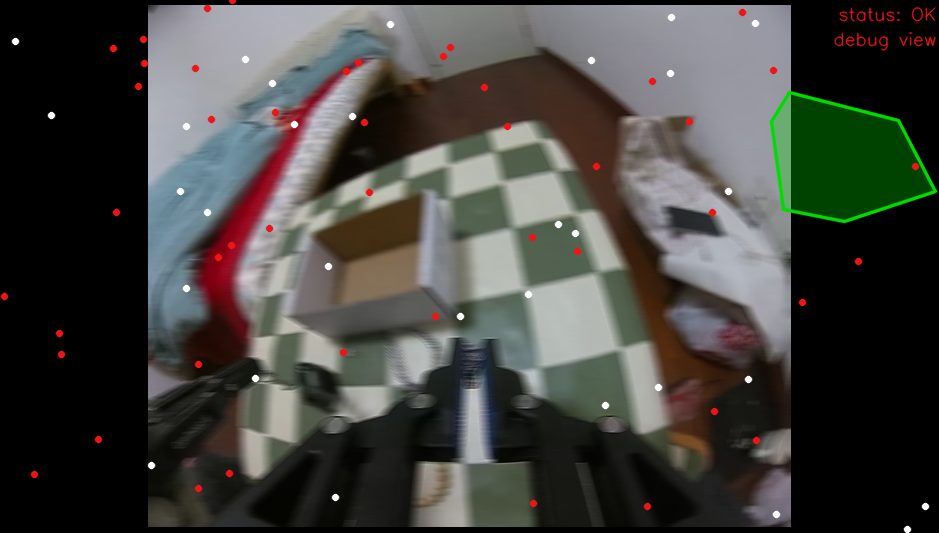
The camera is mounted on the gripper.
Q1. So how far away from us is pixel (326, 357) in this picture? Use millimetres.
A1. 295 mm.

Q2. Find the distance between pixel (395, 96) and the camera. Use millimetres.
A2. 1891 mm.

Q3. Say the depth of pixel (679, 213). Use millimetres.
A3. 490 mm.

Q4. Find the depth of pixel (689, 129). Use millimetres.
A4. 528 mm.

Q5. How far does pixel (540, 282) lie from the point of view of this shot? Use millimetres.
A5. 266 mm.

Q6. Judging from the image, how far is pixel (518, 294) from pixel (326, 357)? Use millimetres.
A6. 240 mm.

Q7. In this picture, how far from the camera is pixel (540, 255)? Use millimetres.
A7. 281 mm.

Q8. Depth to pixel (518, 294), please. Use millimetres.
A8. 266 mm.

